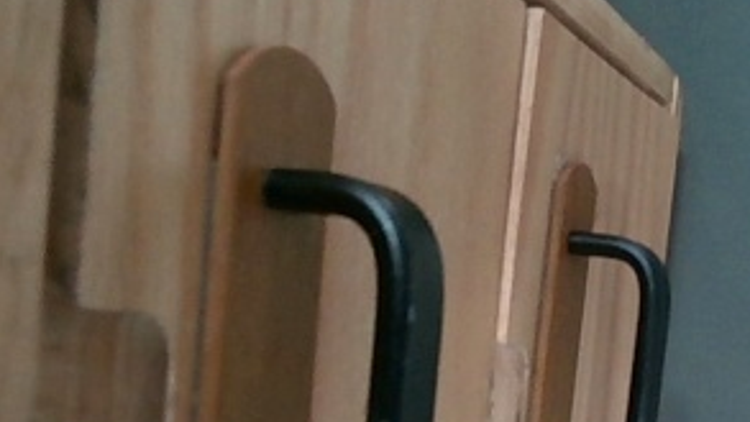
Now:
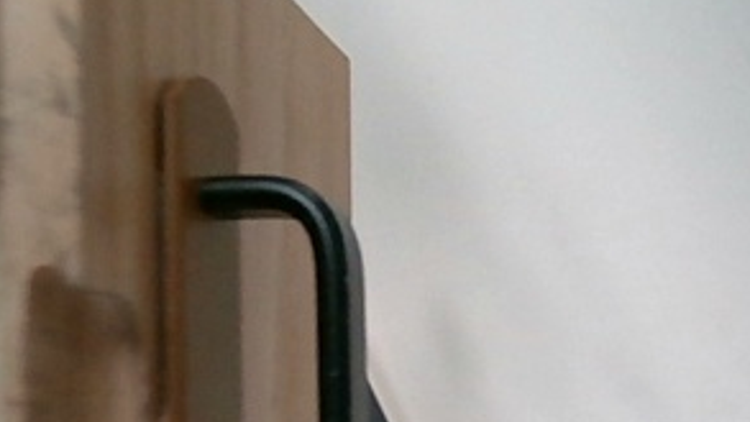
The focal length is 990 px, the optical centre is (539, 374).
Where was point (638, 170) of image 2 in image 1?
out of view
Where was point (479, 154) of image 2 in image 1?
out of view
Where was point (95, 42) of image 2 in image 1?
moved
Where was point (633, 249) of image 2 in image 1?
out of view
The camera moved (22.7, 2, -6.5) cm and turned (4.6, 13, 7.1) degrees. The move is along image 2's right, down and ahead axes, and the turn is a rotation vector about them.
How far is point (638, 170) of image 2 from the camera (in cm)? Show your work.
In image 1: out of view, so can't triangulate
Depth ≈ 44.6 cm
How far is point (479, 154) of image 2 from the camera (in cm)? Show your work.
In image 1: out of view, so can't triangulate
Depth ≈ 45.8 cm
